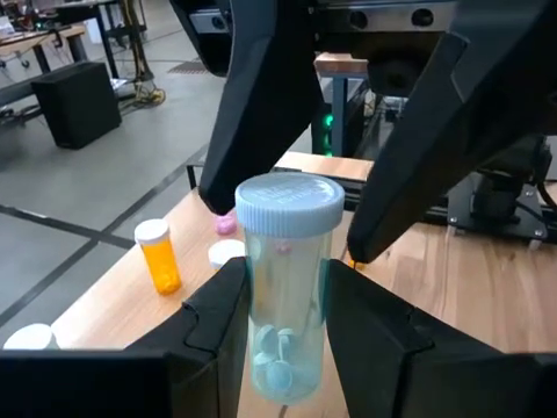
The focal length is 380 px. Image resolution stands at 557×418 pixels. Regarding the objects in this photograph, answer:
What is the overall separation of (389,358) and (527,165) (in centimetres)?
52.4

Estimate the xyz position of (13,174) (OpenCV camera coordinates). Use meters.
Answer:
(-1.993, -0.258, 2.695)

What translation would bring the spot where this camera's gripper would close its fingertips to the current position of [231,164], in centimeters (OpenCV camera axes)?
(-1.9, -3.4, 0.8)

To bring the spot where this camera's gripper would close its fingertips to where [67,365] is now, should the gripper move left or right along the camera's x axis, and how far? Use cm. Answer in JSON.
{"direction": "left", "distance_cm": 2.3}

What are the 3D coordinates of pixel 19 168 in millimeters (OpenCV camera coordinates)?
(-2009, -310, 2781)

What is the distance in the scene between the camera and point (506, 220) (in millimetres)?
559

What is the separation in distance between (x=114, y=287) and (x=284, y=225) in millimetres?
284

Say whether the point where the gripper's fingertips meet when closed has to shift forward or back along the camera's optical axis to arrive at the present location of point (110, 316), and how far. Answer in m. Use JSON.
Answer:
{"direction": "forward", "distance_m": 0.185}

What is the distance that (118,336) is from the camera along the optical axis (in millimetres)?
278

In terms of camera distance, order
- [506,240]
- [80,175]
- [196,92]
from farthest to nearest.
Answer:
[196,92]
[80,175]
[506,240]

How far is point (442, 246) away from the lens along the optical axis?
56.0 centimetres

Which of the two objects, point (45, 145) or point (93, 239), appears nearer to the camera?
point (93, 239)

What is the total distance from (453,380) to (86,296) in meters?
0.33

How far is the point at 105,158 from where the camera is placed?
2831 millimetres

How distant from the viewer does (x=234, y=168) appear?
12.0cm

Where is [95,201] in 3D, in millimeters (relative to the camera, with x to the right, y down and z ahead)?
(-1169, -48, 2333)

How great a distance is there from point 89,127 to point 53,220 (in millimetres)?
1156

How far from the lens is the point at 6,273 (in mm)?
1824

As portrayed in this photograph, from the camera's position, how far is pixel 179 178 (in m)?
2.52

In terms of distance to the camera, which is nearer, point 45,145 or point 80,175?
point 80,175

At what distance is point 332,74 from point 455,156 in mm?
1573

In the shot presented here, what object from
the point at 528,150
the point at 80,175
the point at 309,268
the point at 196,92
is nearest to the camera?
the point at 309,268

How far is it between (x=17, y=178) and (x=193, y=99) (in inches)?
70.63

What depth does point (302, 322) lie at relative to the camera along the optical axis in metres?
0.10

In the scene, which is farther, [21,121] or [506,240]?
[21,121]

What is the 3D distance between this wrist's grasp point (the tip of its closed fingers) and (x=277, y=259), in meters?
0.02

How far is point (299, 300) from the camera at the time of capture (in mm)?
98
